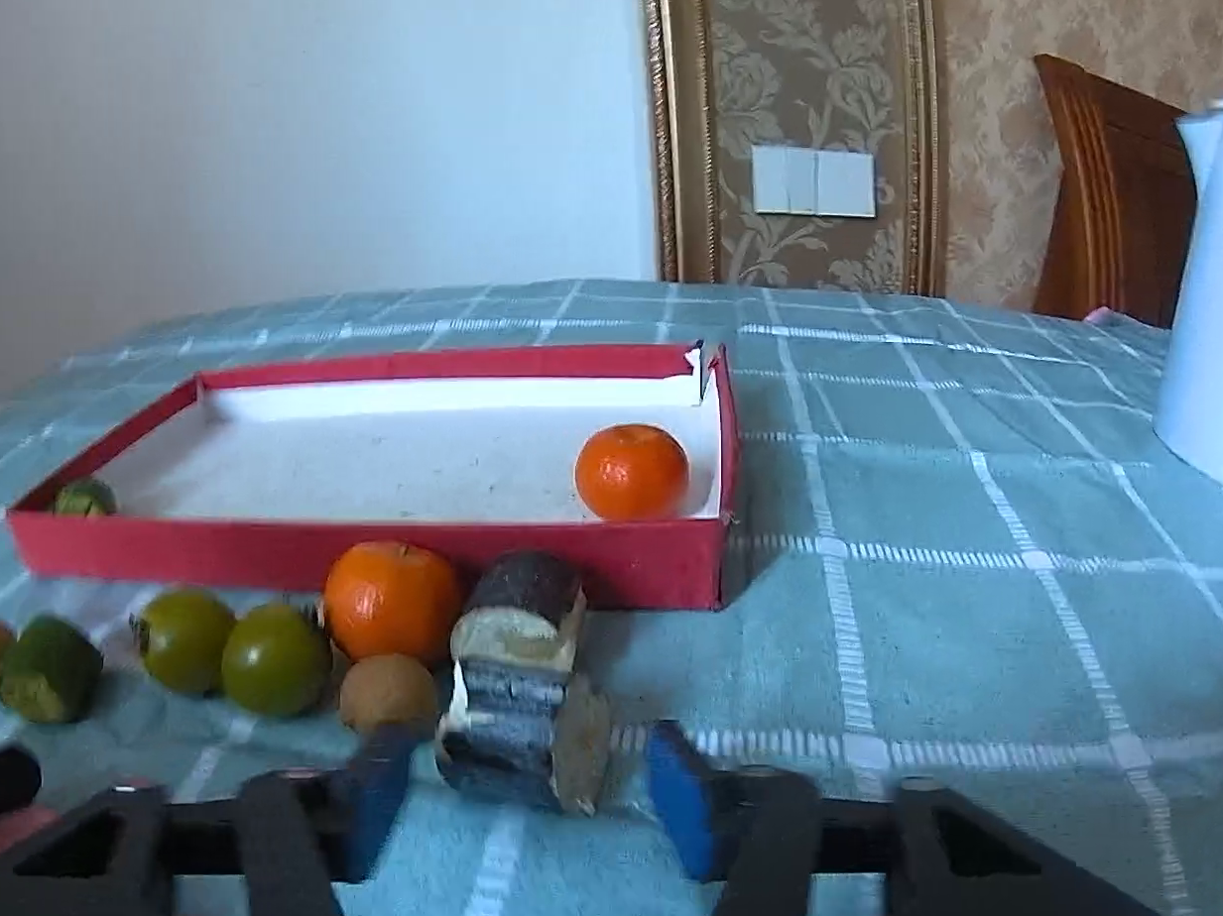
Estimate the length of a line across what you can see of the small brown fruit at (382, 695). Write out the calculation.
Physical size ≈ 2.8 cm
Edge pixels: (339, 697), (439, 693)
Apparent size = √((439 − 339)² + (697 − 693)²) = 100 px
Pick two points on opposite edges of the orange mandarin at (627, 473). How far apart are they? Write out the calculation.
Physical size ≈ 4.4 cm
Edge pixels: (573, 473), (689, 473)
Apparent size = 689 − 573 = 116 px
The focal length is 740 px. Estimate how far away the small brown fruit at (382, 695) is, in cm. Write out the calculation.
Distance = focal length × physical size ÷ apparent size = 740 × 2.8 ÷ 100 = 20.7 cm
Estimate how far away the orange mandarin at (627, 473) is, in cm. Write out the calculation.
Distance = focal length × physical size ÷ apparent size = 740 × 4.4 ÷ 116 = 28.1 cm
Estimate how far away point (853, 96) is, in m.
0.748
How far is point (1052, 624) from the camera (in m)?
0.213
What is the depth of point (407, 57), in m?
0.783
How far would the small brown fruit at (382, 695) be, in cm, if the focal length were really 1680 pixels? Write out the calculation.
Distance = focal length × physical size ÷ apparent size = 1680 × 2.8 ÷ 100 = 47.0 cm
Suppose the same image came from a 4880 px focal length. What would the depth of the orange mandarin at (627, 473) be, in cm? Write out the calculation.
Distance = focal length × physical size ÷ apparent size = 4880 × 4.4 ÷ 116 = 185.1 cm
